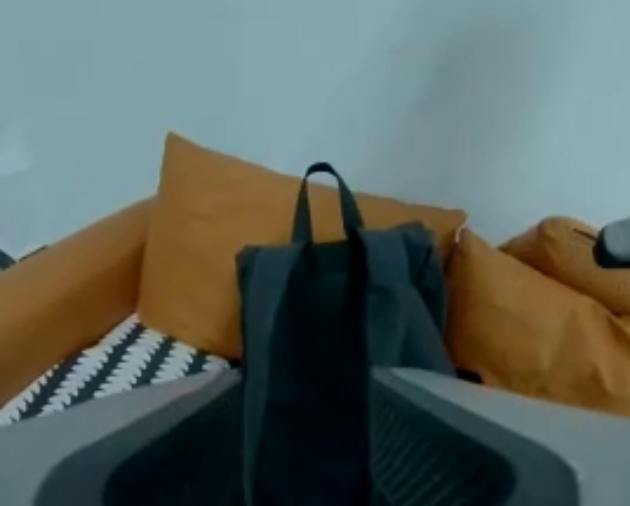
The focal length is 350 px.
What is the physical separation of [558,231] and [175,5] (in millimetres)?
876

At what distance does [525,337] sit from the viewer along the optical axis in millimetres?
519

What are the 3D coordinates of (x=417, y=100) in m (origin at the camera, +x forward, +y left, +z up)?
(0.604, -0.191, 0.281)

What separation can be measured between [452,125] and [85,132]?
36.48 inches

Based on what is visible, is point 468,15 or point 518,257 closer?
point 468,15

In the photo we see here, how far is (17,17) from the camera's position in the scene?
0.726 metres

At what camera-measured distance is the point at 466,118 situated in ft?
1.953

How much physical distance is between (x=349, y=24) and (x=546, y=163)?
0.459 meters

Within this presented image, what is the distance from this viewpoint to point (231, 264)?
58.8 cm

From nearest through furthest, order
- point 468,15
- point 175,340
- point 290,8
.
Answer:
point 468,15 < point 290,8 < point 175,340

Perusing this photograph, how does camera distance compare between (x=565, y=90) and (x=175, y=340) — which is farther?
(x=175, y=340)

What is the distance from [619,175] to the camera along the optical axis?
0.552 metres

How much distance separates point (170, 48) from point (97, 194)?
48.6cm

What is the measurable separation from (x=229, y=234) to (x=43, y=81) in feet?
2.680

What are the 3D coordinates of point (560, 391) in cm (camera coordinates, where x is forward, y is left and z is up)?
(52.0, -41.0, -24.5)

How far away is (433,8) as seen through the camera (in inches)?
20.49

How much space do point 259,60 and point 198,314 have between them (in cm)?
51.1

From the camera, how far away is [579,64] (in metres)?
0.491

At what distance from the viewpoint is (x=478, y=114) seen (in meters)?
0.586

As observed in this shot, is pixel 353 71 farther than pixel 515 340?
Yes

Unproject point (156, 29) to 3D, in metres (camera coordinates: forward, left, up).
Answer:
(0.666, 0.364, 0.496)

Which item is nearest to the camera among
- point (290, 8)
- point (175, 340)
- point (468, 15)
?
point (468, 15)

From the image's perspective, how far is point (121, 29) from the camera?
2.246 feet
